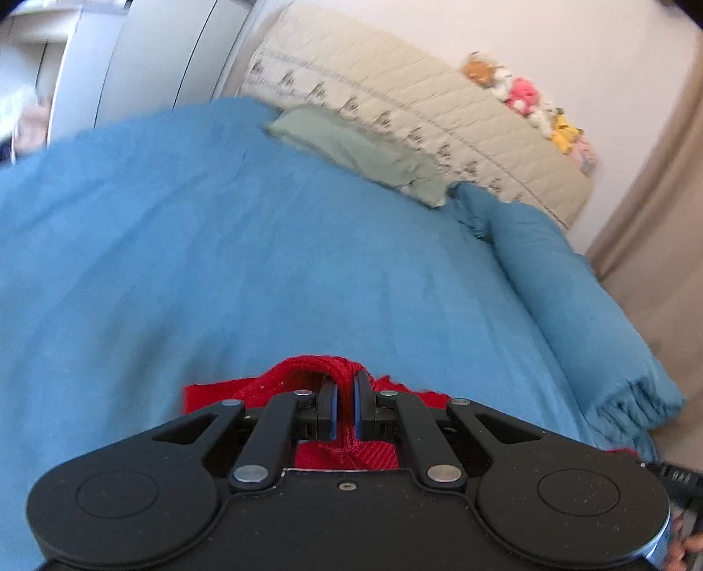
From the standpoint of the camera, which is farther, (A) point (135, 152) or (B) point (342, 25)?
(B) point (342, 25)

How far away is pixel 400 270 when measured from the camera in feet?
1.961

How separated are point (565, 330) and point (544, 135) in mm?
1220

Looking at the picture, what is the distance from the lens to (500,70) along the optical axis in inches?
44.50

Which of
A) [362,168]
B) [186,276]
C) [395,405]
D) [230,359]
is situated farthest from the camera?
[362,168]

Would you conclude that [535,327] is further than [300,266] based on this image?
Yes

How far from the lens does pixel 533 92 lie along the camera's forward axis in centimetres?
116.8

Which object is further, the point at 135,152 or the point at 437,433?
the point at 135,152

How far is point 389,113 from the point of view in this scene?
1.246 m

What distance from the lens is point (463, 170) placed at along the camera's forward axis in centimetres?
134.9

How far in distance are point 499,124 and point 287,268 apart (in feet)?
4.508

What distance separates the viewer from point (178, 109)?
697mm

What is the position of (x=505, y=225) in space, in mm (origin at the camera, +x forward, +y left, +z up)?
(998, -540, 269)

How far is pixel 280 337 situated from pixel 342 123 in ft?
3.223

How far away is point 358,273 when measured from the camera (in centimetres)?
51.5

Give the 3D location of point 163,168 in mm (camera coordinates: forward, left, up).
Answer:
(472, 326, 242)

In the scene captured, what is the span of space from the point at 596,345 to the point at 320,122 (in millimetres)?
1036

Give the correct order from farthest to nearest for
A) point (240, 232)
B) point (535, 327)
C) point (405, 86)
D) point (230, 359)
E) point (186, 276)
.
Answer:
point (405, 86) > point (535, 327) > point (240, 232) > point (186, 276) > point (230, 359)

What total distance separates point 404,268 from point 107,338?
0.506 metres

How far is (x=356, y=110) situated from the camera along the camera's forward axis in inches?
48.83

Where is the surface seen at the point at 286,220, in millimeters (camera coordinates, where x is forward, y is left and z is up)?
(540, 106, 145)

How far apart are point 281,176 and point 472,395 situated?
0.590m

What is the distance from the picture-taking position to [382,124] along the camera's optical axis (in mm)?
1267
